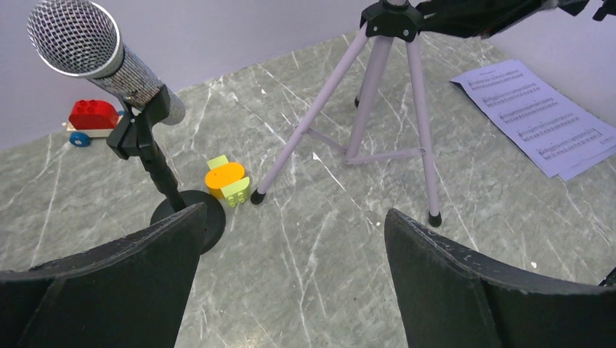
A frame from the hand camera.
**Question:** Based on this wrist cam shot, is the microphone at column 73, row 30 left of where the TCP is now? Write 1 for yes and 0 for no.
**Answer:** 1

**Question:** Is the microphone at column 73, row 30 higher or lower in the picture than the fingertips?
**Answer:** Higher.

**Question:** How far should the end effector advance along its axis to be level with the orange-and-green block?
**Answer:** 0.215 m.

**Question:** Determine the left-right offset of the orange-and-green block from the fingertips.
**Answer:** 0.119 m to the left.

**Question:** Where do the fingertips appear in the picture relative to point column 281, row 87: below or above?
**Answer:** Below.

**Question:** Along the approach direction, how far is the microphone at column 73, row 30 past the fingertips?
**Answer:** 0.111 m.

